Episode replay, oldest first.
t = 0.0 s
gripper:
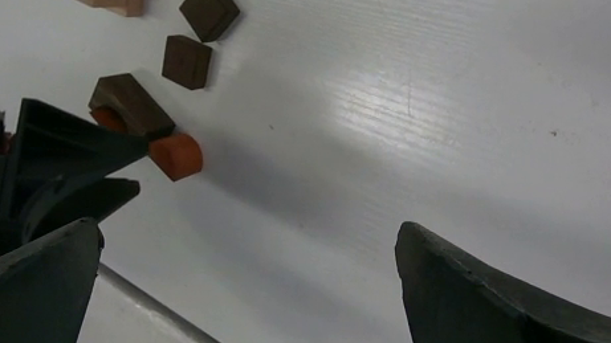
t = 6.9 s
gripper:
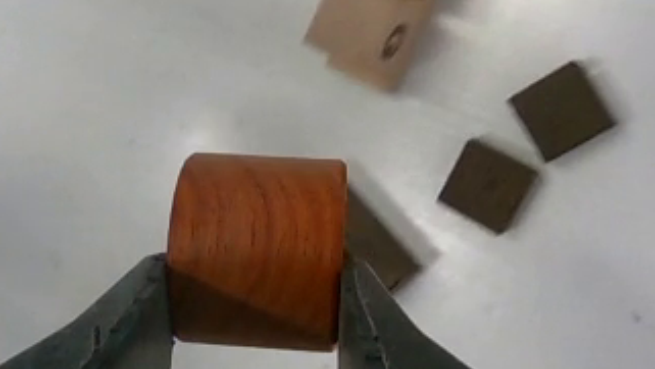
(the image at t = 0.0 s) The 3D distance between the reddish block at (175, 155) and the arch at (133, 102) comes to 52 millimeters.
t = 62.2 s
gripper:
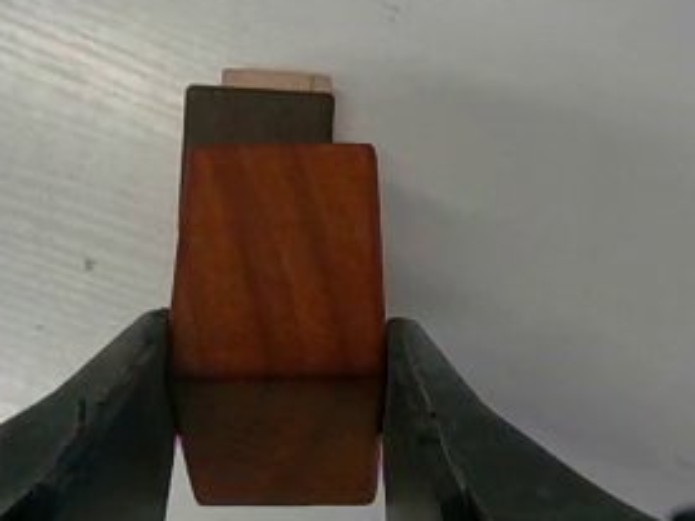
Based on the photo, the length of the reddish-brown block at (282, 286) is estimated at 58 millimeters.
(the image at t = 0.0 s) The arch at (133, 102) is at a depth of 381 millimeters.
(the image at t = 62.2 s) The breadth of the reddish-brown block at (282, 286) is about 29 millimeters.
